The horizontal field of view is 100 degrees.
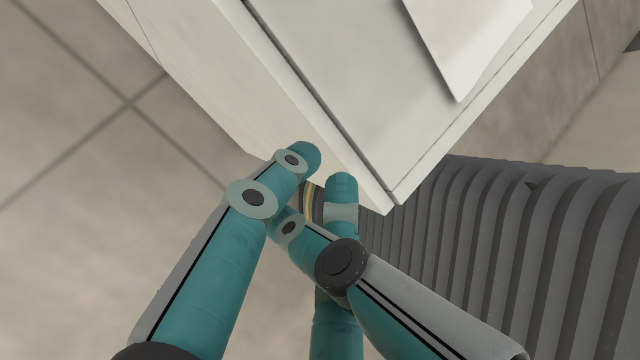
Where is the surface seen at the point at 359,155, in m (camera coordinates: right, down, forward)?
(0.035, -0.022, 0.237)

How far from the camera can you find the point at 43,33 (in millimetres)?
744

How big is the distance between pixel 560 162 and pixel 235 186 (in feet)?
7.591

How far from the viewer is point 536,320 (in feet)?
1.389

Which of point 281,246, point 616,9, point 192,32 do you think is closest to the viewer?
point 281,246

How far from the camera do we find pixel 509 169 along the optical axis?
0.501 metres

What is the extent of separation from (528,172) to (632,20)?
284.1cm

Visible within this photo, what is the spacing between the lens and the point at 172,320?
50mm

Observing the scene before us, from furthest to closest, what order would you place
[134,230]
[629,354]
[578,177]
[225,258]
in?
1. [134,230]
2. [578,177]
3. [629,354]
4. [225,258]

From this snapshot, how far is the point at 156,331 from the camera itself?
0.049 m

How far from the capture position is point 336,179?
0.139 metres

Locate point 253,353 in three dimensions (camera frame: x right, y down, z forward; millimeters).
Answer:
(-294, 768, 1188)

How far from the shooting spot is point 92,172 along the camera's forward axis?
84.2cm

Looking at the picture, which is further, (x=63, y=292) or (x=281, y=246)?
(x=63, y=292)

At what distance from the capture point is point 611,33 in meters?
1.959

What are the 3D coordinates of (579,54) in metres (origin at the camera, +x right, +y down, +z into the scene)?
(1.776, -0.859, 1.836)

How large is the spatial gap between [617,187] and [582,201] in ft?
0.134

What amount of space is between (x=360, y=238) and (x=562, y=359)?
53.6cm

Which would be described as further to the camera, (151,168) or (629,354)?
(151,168)

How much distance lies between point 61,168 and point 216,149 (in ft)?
1.455

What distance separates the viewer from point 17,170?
770 mm

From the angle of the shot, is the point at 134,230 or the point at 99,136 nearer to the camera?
the point at 99,136

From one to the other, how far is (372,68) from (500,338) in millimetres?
207
